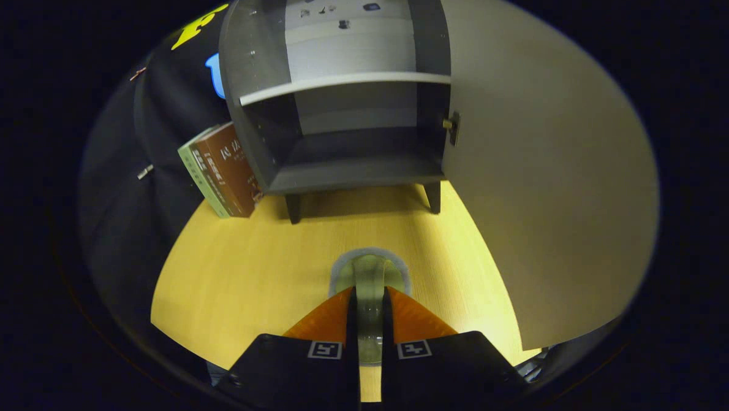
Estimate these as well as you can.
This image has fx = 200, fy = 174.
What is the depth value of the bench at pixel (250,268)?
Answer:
~36.6 centimetres
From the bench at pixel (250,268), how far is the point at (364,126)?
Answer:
~55.6 centimetres
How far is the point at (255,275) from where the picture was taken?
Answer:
~35.1 centimetres
